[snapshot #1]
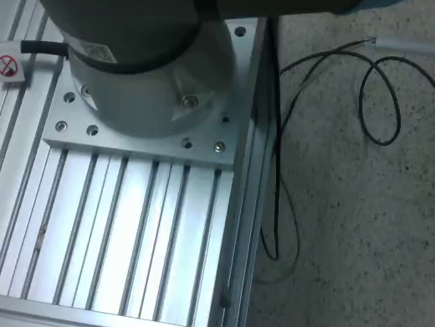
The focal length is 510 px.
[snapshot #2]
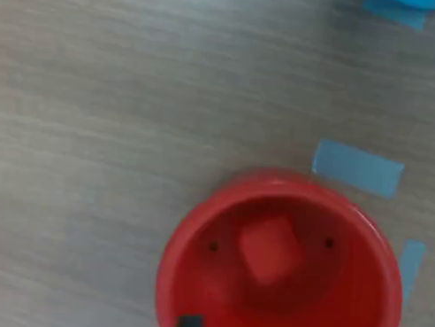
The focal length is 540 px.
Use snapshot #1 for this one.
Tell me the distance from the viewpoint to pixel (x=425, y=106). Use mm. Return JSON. {"estimate_mm": 1310}
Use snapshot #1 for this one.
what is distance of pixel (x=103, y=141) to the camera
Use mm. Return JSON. {"estimate_mm": 473}
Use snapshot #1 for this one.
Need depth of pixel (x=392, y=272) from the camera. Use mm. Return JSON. {"estimate_mm": 1182}
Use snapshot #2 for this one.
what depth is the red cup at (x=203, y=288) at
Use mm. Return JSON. {"estimate_mm": 272}
